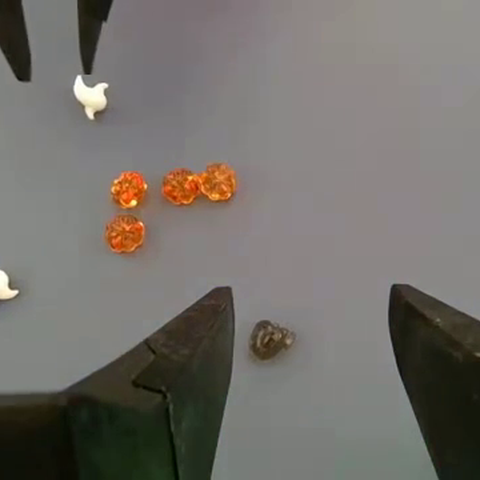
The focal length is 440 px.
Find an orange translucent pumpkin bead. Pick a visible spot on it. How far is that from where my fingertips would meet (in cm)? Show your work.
Where the fingertips would meet: at (310, 315), depth ~ 10.9 cm
Orange translucent pumpkin bead: at (124, 231), depth ~ 25.5 cm
Ahead = object depth - fingertip depth = 25.5 - 10.9 = 14.6 cm
Right of the fingertips ~ -9.4 cm
Down from the fingertips ~ -2.4 cm
Total distance = sqrt(ahead**2 + right**2 + down**2) = sqrt(14.6**2 + (-9.4)**2 + (-2.4)**2) = 17.5 cm
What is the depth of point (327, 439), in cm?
22.0
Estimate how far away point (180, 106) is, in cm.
30.2
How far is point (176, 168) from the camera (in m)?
0.281
